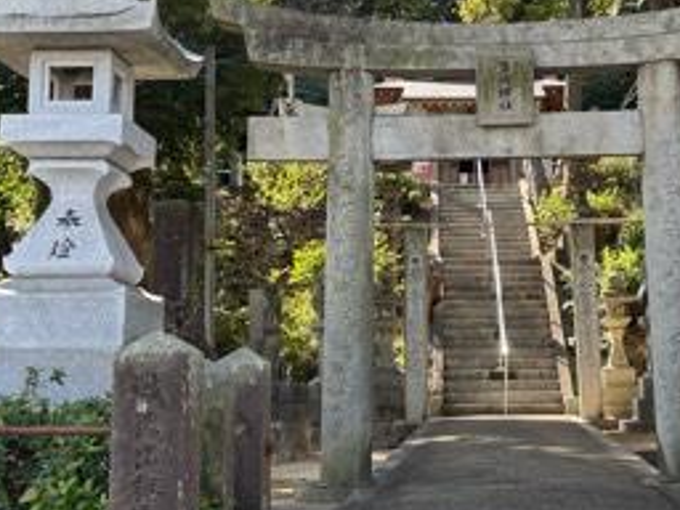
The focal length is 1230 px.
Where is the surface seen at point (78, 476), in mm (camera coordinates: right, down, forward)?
(-931, 794, 4600)

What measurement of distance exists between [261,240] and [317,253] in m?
1.69

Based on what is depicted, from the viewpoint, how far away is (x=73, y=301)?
757cm

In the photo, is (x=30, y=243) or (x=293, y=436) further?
(x=293, y=436)

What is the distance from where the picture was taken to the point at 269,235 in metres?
23.1

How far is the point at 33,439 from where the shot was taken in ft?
16.2

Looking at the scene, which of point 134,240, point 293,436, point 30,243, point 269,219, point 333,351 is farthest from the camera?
point 269,219

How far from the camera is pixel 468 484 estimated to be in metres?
10.9

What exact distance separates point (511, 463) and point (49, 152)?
21.2 feet

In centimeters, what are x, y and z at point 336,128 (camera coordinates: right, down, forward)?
(-3, -112, 1093)

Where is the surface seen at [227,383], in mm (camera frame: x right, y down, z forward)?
(-449, 520, 5104)

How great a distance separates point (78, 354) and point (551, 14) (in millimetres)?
23484

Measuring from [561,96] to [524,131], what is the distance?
1641 centimetres

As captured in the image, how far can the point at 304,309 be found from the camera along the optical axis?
21.9m

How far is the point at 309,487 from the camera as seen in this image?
35.2ft

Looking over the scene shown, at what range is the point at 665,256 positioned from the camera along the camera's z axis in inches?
427

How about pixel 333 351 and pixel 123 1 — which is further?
pixel 333 351

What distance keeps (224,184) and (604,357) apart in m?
7.41

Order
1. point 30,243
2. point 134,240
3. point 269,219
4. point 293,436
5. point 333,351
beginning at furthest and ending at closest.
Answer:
point 269,219
point 134,240
point 293,436
point 333,351
point 30,243

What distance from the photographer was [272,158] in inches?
438

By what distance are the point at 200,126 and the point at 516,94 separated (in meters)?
9.02

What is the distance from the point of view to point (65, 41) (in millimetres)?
7889

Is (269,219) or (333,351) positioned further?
(269,219)
